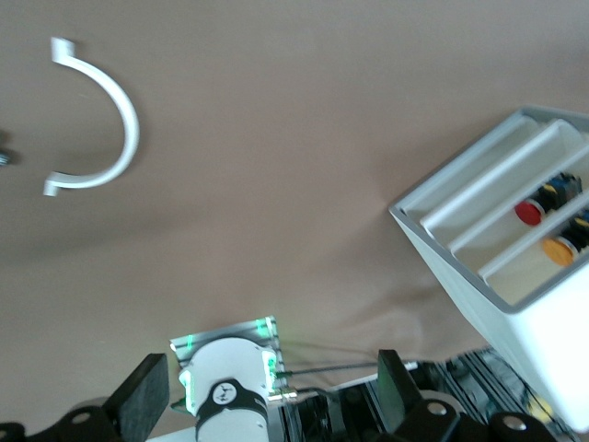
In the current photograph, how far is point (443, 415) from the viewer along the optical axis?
10.0 cm

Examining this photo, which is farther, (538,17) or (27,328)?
(27,328)

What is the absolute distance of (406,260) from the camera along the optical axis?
688 millimetres

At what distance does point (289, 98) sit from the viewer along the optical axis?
1.630 ft

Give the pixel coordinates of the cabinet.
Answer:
[515,267]

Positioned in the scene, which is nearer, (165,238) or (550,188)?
(550,188)

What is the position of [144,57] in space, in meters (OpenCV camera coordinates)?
(-0.187, -0.206, 0.435)

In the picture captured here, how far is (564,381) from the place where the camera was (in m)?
0.446

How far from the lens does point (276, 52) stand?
465 mm

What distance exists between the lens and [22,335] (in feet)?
1.891

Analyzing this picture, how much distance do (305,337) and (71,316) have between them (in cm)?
42.0

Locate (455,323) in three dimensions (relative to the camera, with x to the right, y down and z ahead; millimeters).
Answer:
(363, 227, 816)

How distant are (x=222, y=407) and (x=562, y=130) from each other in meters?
0.657

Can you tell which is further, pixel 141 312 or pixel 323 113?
pixel 141 312

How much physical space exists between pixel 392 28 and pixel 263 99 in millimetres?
201

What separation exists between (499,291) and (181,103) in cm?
46.0

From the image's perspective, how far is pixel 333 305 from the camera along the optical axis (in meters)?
0.700

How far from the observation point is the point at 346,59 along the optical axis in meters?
0.489
